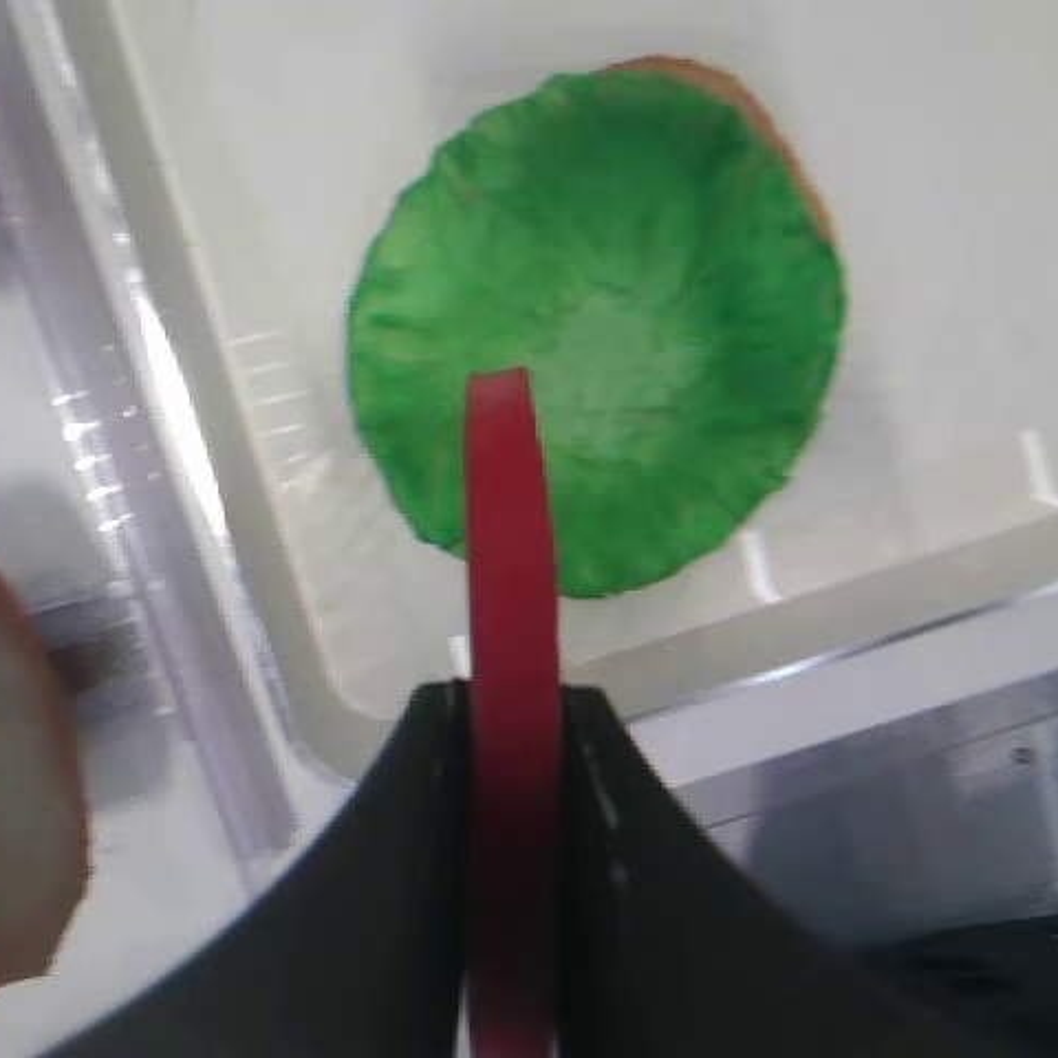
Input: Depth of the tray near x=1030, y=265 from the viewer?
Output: That's 11.0 inches.
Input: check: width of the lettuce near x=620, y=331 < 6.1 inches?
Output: Yep
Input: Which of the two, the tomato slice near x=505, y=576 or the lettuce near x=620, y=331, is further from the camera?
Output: The more distant is the lettuce.
